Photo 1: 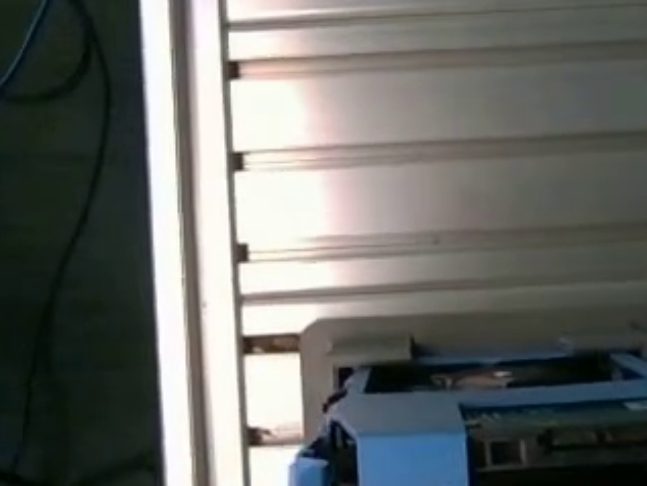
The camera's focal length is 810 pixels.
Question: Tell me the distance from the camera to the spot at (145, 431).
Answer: 1215 mm

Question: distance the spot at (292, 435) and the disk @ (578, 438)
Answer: 187 mm

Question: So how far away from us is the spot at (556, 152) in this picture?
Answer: 341 mm

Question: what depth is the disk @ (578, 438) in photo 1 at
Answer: 192 mm

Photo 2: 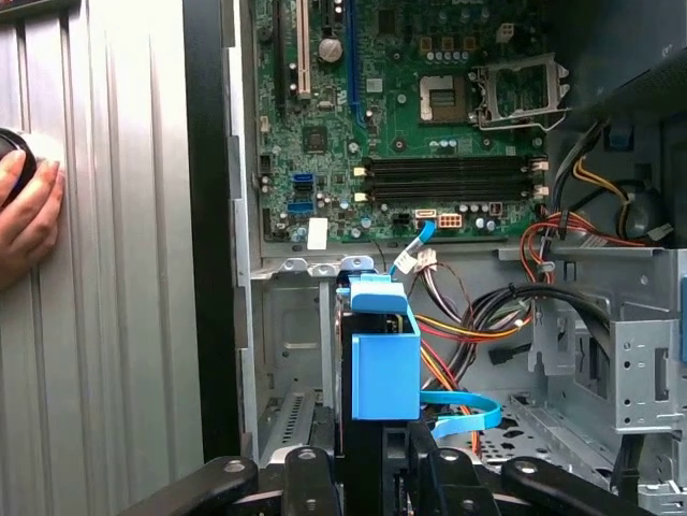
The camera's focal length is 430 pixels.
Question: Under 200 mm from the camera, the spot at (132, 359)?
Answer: Nope

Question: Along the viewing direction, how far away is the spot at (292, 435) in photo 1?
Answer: 359 mm

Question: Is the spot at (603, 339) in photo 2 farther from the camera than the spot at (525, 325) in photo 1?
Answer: Nope

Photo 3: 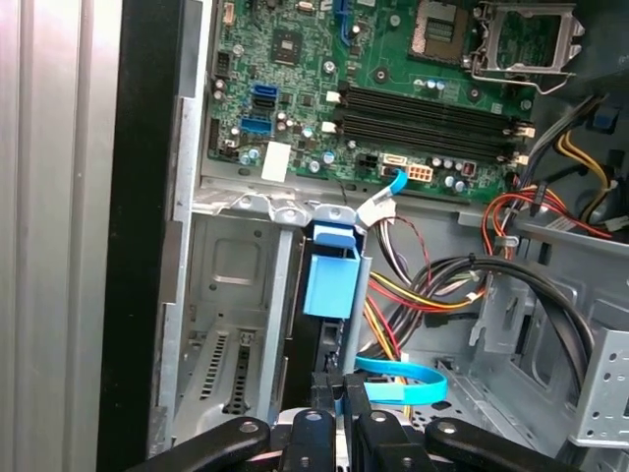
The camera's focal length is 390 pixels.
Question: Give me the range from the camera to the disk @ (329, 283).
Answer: 167 mm

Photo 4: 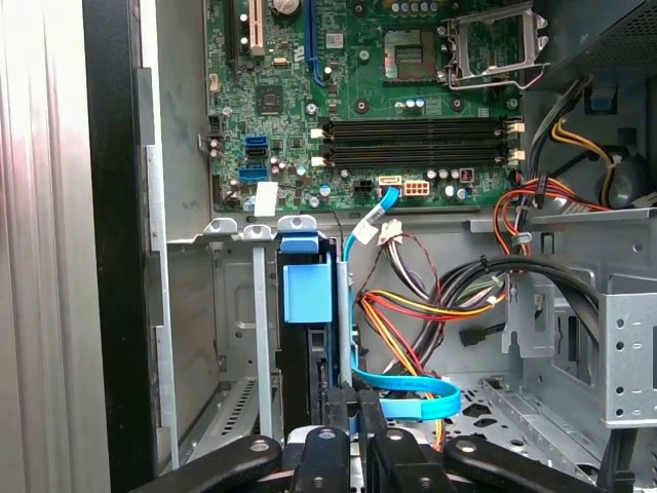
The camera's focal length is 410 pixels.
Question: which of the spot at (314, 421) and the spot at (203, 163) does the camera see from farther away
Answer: The spot at (203, 163)

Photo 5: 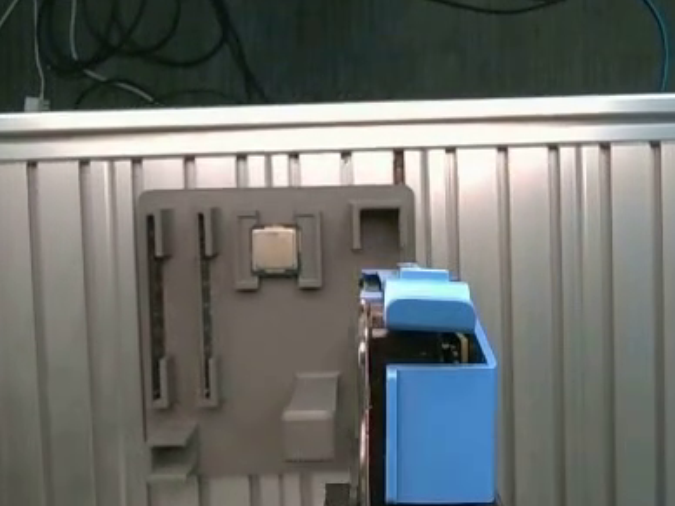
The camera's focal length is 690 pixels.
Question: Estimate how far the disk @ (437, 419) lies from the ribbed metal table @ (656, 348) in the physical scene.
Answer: 467 mm

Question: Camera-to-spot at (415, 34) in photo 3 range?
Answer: 289 mm

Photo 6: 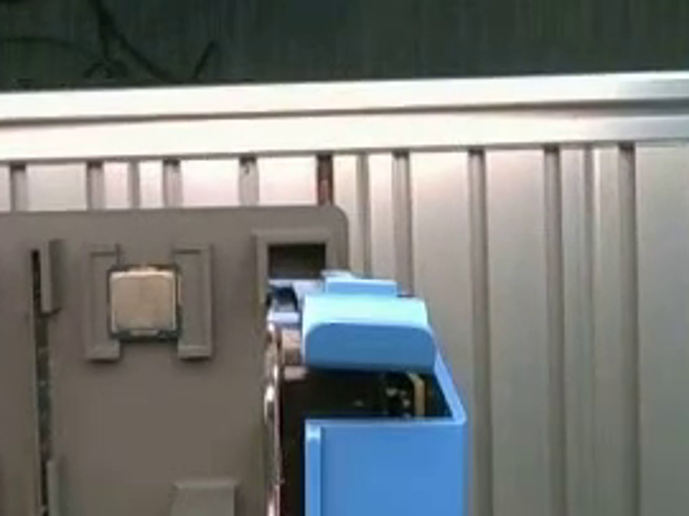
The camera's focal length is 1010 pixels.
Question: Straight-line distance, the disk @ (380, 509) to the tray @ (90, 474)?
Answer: 422 mm

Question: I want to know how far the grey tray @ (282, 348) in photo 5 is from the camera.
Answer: 526 mm

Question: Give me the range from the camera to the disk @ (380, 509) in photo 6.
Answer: 123 mm

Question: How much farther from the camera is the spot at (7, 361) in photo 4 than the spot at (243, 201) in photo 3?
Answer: 190 mm

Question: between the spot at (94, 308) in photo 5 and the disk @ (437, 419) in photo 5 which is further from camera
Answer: The spot at (94, 308) in photo 5

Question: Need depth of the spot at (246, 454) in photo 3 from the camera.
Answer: 94 mm

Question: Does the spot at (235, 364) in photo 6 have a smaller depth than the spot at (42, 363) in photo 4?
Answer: Nope

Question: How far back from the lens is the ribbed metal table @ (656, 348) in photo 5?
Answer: 524 mm

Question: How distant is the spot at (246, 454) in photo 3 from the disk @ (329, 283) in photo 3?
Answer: 84 mm

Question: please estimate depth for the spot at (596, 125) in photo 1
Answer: 339 mm

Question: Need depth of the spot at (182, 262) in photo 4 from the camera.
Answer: 265 mm

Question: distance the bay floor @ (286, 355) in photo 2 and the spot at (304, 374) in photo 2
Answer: 24 mm

